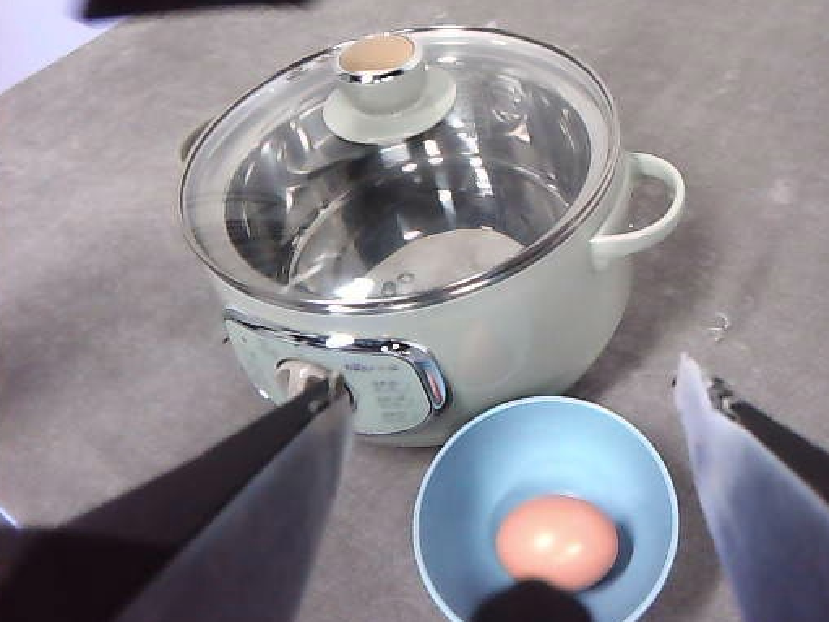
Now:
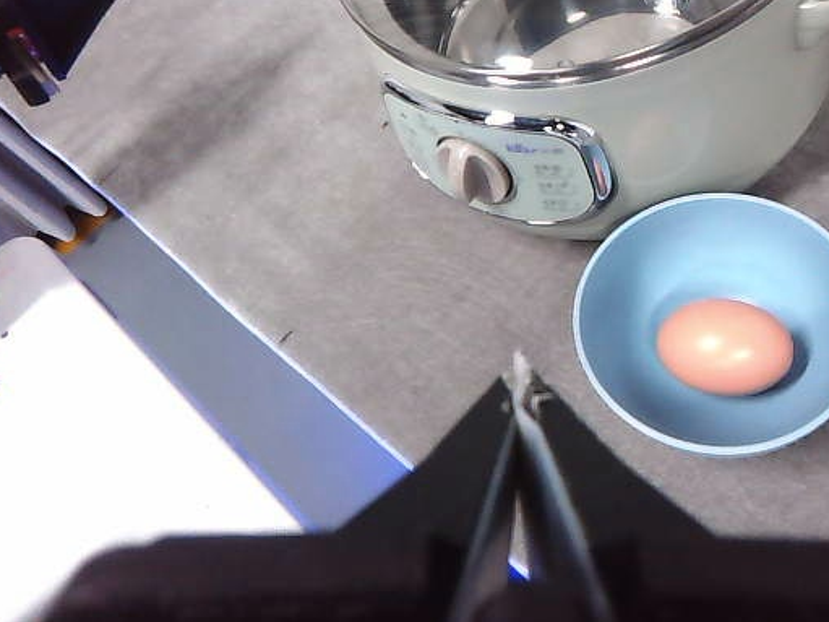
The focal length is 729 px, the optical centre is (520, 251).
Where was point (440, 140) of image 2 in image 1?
[280, 362]
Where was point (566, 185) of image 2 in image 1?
[404, 398]
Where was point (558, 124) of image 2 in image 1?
[394, 344]
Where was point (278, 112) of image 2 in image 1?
[111, 332]
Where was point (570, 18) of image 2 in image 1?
[406, 237]
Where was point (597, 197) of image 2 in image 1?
[433, 406]
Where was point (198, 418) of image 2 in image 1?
out of view
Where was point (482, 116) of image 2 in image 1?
[322, 339]
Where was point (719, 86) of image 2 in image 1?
[532, 306]
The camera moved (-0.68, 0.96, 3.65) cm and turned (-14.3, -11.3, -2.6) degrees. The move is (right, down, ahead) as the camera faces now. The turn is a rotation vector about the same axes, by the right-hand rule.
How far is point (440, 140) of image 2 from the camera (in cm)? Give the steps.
Same point in image 1: (280, 362)
Lens distortion: small
With the camera's turn undone = (280, 362) rotated by (14.3, 11.3, 2.6) degrees = (432, 170)
Disparity in y = 170 - 140 = 30 px
Pixels from centre = 170 - 251 = -81 px
Depth = (focal length · move down - pixels from centre · move ahead) / disparity = (729 · 0.96 - (-81) · 3.65) / 30 = (699.84 - (-295.65)) / 30 = 995.49 / 30 = 33.2 cm
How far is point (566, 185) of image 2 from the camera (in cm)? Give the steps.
Same point in image 1: (404, 398)
Lens distortion: small
With the camera's turn undone = (404, 398) rotated by (14.3, 11.3, 2.6) degrees = (548, 211)
Disparity in y = 211 - 185 = 26 px
Pixels from centre = 211 - 251 = -40 px
Depth = (focal length · move down - pixels from centre · move ahead) / disparity = (729 · 0.96 - (-40) · 3.65) / 26 = (699.84 - (-146)) / 26 = 845.84 / 26 = 32.5 cm
